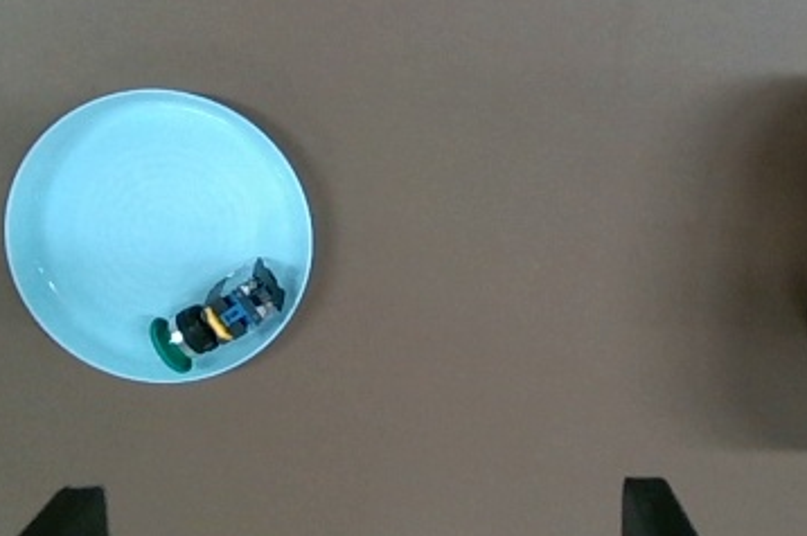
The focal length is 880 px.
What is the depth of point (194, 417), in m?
0.57
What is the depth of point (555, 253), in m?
0.56
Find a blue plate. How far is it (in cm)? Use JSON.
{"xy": [152, 194], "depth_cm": 53.9}
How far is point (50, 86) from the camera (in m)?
0.53
